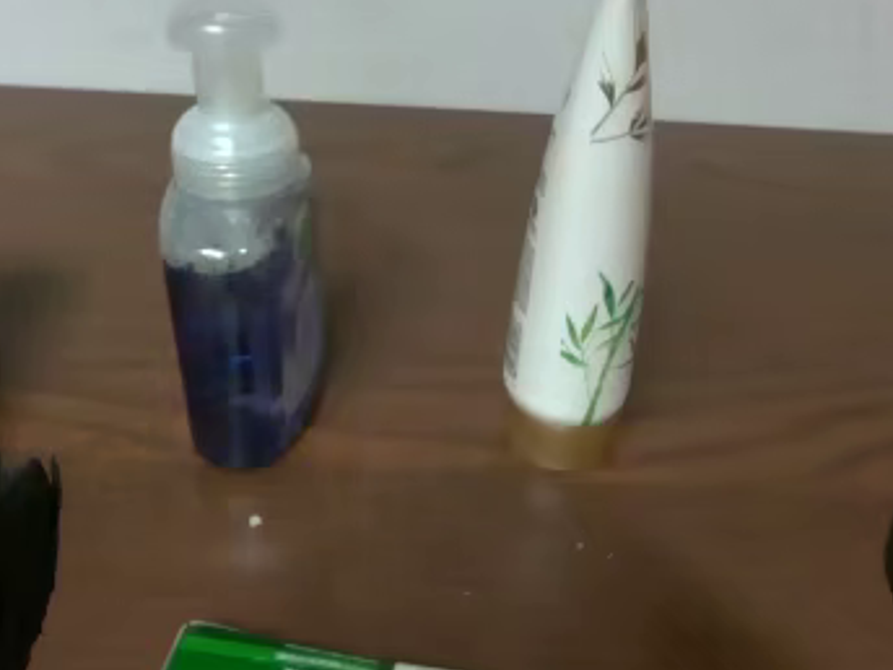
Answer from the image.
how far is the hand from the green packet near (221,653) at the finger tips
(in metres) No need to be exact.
0.17
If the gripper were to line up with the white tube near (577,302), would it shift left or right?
right
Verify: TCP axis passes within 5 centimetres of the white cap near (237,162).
No.
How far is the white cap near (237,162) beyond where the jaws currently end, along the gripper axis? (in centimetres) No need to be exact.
18
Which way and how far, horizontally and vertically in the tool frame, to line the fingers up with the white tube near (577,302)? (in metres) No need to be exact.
right: 0.03, down: 0.07
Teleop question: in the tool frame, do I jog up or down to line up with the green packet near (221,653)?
down
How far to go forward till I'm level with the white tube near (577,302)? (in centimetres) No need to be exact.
17
